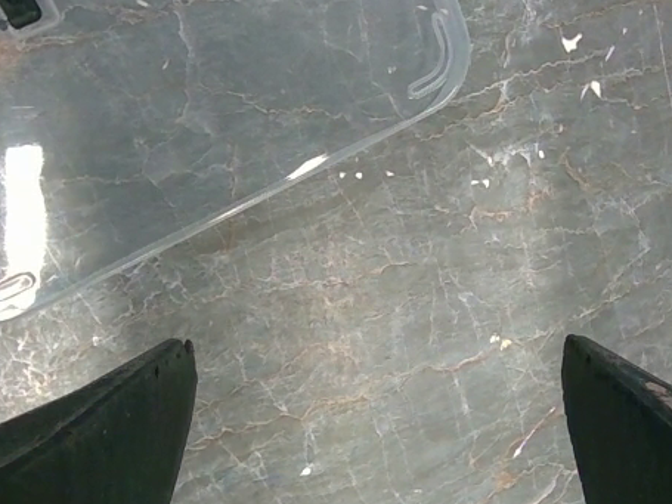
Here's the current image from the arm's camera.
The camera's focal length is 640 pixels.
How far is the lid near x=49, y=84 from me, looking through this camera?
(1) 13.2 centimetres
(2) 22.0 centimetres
(2) 22.0 centimetres
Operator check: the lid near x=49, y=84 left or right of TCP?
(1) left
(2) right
(1) left
